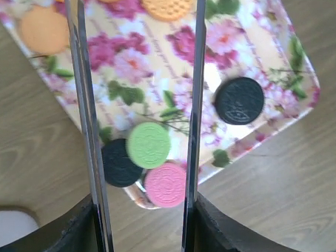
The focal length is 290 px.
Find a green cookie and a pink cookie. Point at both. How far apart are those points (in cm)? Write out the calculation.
Green cookie: at (149, 145), depth ≈ 27.4 cm
Pink cookie: at (167, 183), depth ≈ 28.5 cm
Difference across the image ≈ 4.2 cm
Depth difference = 28.5 - 27.4 = 1.1 cm
Straight-line distance = √(difference across the image² + depth difference²) = √(4.2² + 1.1²) = 4.3 cm
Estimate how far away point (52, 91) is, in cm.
26.2
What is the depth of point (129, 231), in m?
0.32
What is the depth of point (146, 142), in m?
0.27
